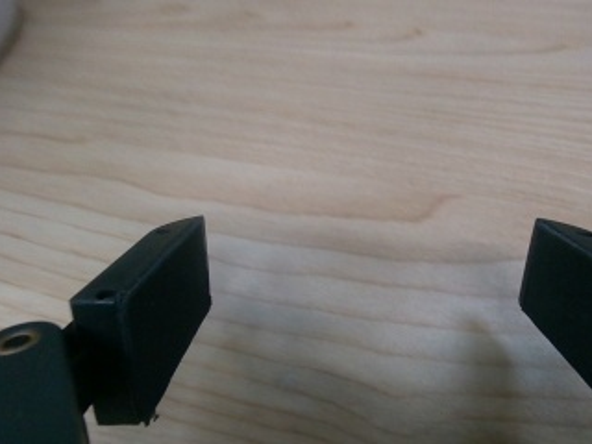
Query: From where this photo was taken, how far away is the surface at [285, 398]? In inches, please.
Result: Around 4.0 in
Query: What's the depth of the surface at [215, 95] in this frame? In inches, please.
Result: Around 6.6 in
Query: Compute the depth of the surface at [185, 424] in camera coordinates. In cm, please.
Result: Around 10.1 cm
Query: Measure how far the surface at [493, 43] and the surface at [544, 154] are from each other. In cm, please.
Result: Around 6.8 cm
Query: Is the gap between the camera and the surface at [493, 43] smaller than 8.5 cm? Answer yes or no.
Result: No
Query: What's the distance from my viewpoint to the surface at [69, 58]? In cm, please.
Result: Around 18.9 cm
